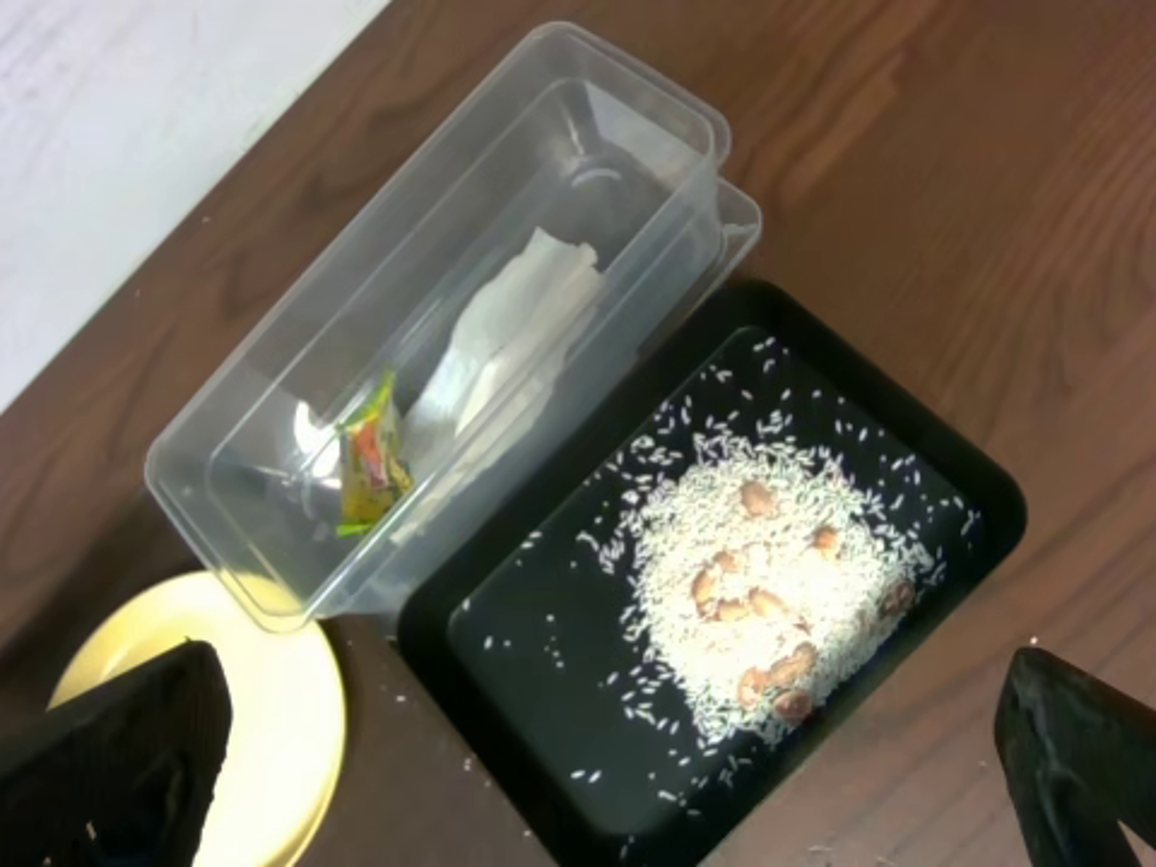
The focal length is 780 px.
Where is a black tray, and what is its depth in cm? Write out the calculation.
Position in the image: (521, 593)
Edges: (500, 784), (897, 387)
Apparent span = √((897 − 500)² + (784 − 387)²) = 561 px
Actual span ≈ 28.6 cm
Distance = focal length × actual span / apparent span = 780 × 28.6 / 561 = 39.8 cm
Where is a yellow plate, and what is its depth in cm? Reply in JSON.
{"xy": [275, 786], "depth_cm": 43.4}
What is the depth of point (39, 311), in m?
0.539
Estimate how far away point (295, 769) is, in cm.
43.3
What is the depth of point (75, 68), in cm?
46.1
